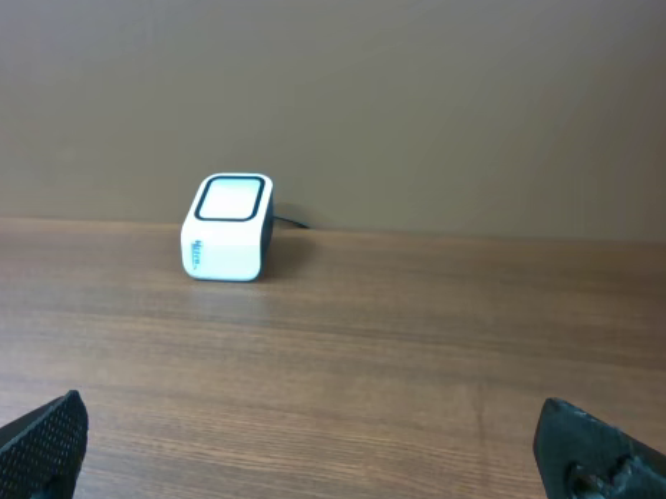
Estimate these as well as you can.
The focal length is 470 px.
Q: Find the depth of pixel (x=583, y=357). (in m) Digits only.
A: 0.401
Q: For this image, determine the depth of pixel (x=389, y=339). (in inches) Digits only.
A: 16.7
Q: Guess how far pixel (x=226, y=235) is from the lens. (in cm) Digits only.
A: 49.6
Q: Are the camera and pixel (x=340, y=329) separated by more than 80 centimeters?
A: Nope
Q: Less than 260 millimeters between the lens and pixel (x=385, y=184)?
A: Nope
